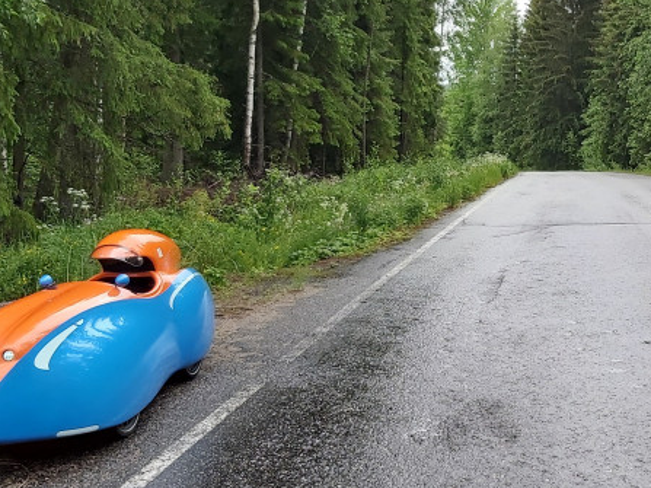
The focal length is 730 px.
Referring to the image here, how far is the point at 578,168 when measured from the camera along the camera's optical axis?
56.8 metres

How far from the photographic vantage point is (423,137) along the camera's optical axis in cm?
4095

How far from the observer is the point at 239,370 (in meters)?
5.35

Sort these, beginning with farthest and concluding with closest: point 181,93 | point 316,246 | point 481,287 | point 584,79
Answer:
1. point 584,79
2. point 181,93
3. point 316,246
4. point 481,287

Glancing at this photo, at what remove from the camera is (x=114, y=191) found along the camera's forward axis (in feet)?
43.3

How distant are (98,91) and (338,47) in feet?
42.7

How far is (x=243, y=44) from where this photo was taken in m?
23.1

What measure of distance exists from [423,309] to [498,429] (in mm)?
2977

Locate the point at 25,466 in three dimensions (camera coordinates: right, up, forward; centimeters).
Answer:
(-144, -111, 401)

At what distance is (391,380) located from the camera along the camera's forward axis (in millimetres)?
4889

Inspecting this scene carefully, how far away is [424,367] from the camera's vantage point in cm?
511

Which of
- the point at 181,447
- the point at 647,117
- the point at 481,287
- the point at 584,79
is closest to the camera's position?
the point at 181,447

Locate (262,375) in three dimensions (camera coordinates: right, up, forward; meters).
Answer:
(-0.40, -0.90, 5.21)

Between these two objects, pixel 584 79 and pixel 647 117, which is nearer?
pixel 647 117

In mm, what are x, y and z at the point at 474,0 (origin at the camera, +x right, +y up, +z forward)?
(8423, 13736, 40851)

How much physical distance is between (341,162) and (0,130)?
801 inches

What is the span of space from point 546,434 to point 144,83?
11534mm

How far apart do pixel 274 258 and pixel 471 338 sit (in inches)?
169

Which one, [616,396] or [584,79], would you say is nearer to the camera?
[616,396]

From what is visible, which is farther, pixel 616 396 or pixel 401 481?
pixel 616 396

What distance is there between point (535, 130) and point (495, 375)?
5491cm

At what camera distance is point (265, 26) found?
23.2 meters

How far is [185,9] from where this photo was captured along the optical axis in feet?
59.2
